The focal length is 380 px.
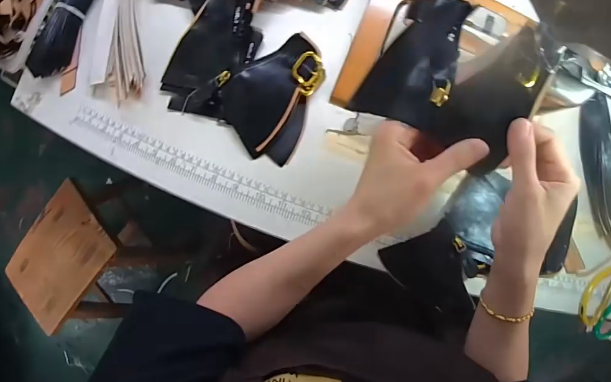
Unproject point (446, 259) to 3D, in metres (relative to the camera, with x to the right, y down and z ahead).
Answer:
(0.147, 0.076, 0.387)

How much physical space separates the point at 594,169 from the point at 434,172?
0.301 meters

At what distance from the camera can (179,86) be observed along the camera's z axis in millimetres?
397

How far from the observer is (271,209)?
15.83 inches

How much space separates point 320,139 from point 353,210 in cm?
13.3

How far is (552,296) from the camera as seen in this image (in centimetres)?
39.5

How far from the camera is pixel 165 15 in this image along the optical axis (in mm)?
411

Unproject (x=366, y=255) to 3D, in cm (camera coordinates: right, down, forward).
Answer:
(6.2, 6.8, 39.7)

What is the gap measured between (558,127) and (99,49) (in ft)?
1.888

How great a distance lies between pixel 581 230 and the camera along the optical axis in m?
0.397

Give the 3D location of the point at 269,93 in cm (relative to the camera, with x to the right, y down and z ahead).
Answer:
(-3.8, -9.7, 37.9)

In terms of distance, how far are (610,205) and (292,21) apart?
0.473 meters

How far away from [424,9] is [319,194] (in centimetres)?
21.3

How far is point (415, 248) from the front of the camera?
0.390m

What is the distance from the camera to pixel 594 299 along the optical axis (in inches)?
15.39

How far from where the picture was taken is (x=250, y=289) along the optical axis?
1.062ft

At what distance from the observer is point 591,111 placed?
0.378 meters
